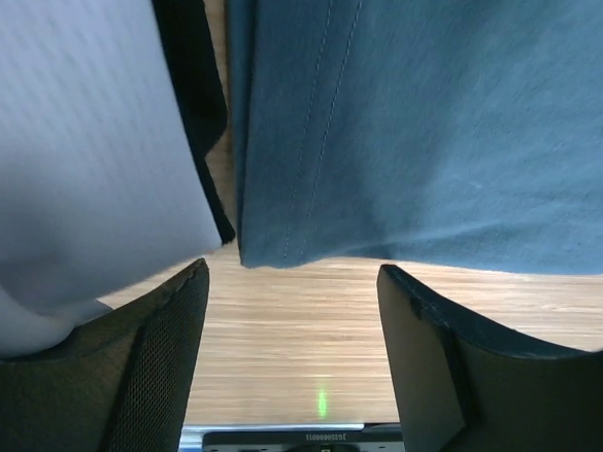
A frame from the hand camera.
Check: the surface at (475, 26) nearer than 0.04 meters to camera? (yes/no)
no
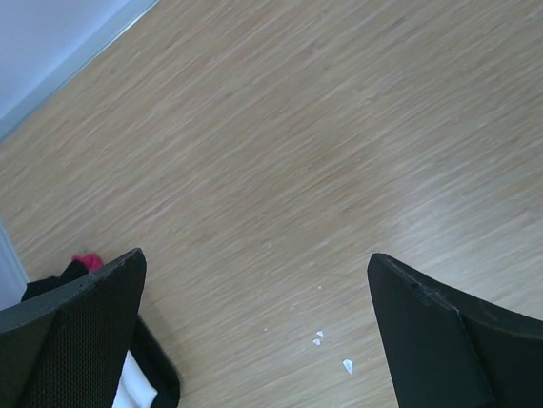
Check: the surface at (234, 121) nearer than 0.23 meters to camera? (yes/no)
no
